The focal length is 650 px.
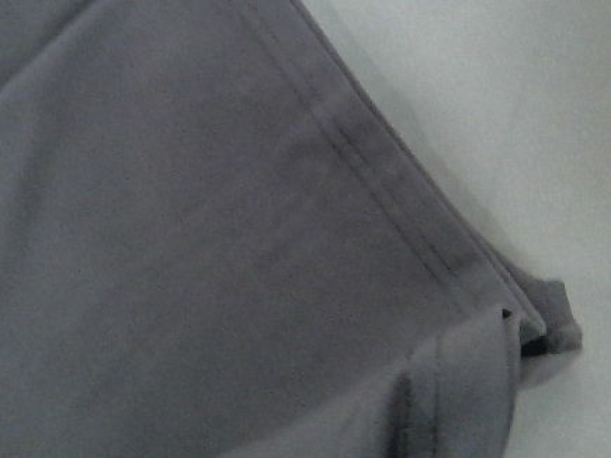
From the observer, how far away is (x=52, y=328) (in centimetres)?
29.1

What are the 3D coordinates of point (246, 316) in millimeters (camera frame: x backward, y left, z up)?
(-275, 25, -37)

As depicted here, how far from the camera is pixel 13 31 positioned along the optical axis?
0.288m

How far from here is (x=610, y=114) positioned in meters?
0.253

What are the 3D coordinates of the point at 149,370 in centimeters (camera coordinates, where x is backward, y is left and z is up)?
(-28.2, 6.8, -6.2)

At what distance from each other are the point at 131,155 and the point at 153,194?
2.0cm

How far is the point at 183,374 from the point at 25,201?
107mm

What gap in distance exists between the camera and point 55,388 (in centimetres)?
29.1

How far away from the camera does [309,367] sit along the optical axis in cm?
26.8

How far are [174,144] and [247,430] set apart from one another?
12.5cm

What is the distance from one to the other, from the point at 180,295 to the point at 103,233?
4.5 centimetres

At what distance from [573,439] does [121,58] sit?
9.53 inches

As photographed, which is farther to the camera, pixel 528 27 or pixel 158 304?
pixel 158 304

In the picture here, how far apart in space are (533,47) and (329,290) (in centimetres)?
12.5

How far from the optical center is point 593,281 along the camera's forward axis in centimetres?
25.7

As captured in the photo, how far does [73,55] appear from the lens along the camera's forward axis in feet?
0.932

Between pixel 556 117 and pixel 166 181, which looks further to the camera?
pixel 166 181

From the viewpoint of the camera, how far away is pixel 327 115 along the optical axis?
0.268 metres

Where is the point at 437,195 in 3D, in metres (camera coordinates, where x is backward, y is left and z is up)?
(-0.261, -0.052, 0.013)

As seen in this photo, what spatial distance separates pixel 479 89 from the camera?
0.260m
